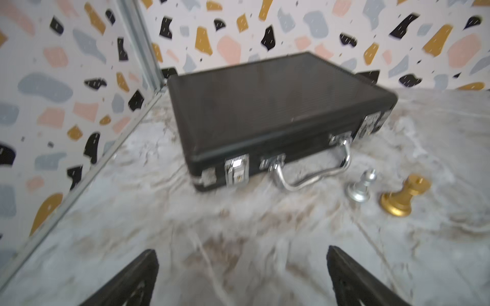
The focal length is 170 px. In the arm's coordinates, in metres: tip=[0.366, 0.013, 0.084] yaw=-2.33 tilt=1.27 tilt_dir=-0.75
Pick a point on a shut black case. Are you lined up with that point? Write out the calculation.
Shut black case: at (265, 111)
Going straight down, the gripper lands at: (243, 289)
Gap right in the image ≈ 0.029 m
Gap up in the image ≈ 0.157 m
Image right, in the arm's axes = (cos(yaw), sin(yaw)) = (cos(-2.33), sin(-2.33)) = (-0.688, -0.725)
Image up, in the arm's axes = (-sin(yaw), cos(yaw)) = (0.725, -0.688)
Move = gap right * image right + gap up * image up = 0.029 * (-0.688, -0.725) + 0.157 * (0.725, -0.688) = (0.094, -0.129) m
Goal = tip + move = (0.366, 0.013) + (0.094, -0.129) = (0.460, -0.116) m
Distance to move = sqrt(0.094^2 + (-0.129)^2) = 0.160 m
Lined up (within 0.02 m)? 0.160 >= 0.02, so no
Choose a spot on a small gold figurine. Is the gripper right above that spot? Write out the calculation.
Small gold figurine: at (403, 196)
Going straight down, the gripper lands at: (243, 289)
Gap right in the image ≈ 0.169 m
Gap up in the image ≈ 0.071 m
Image right, in the arm's axes = (cos(yaw), sin(yaw)) = (cos(-2.33), sin(-2.33)) = (-0.688, -0.725)
Image up, in the arm's axes = (-sin(yaw), cos(yaw)) = (0.725, -0.688)
Move = gap right * image right + gap up * image up = 0.169 * (-0.688, -0.725) + 0.071 * (0.725, -0.688) = (-0.065, -0.171) m
Goal = tip + move = (0.366, 0.013) + (-0.065, -0.171) = (0.301, -0.158) m
Distance to move = sqrt((-0.065)^2 + (-0.171)^2) = 0.183 m
Lined up (within 0.02 m)? 0.183 >= 0.02, so no
